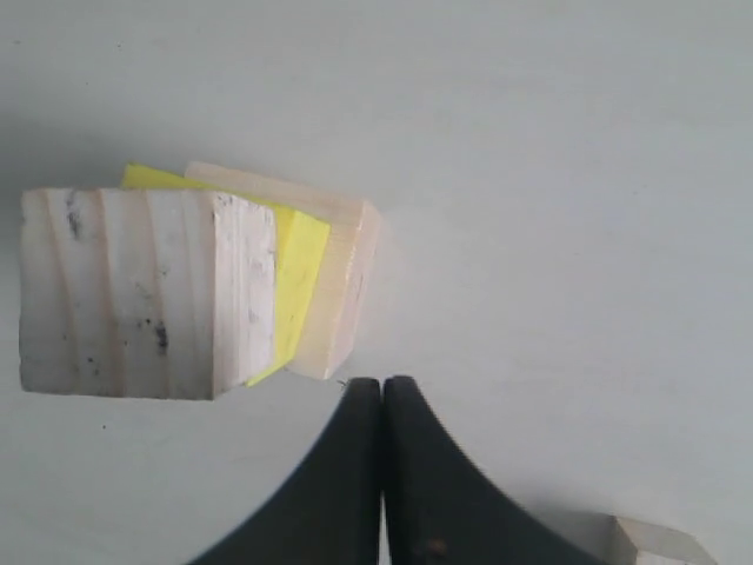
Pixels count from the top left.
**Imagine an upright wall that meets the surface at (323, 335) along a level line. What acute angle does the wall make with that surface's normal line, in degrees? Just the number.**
10

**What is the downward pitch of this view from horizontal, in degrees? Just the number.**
84

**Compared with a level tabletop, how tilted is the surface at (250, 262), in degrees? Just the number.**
90

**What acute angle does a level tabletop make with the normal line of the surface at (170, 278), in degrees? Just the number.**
89

